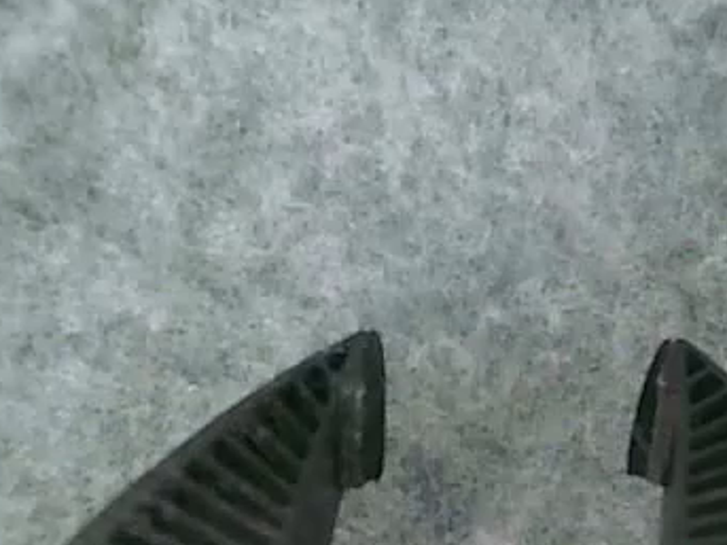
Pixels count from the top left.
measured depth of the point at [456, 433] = 5.2 inches
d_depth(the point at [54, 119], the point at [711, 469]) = 0.9 inches
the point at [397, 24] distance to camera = 5.1 inches
